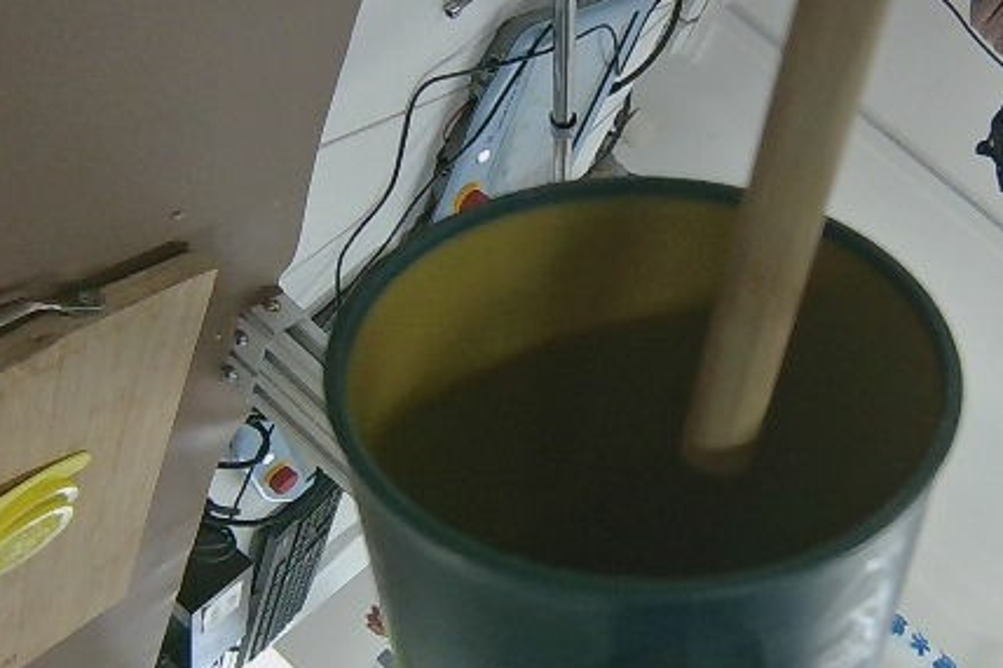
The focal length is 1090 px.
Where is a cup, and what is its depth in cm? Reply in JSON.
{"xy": [640, 641], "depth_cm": 10.2}
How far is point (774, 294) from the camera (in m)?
0.134
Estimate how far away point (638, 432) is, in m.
0.171
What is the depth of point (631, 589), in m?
0.099
